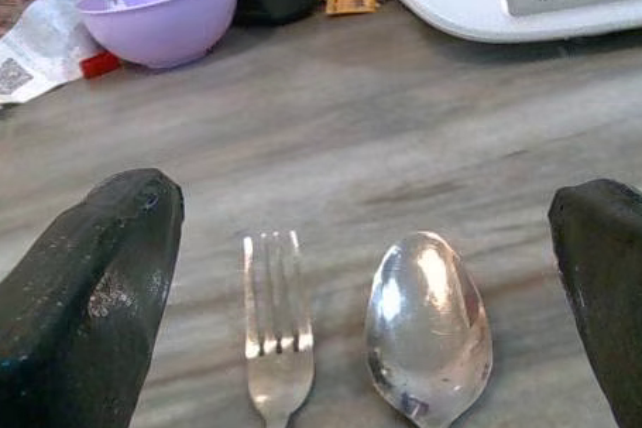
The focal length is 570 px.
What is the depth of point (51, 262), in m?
0.068
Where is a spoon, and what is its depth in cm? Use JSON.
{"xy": [431, 341], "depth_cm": 18.3}
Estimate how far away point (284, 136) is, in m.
0.347
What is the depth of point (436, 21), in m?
0.373
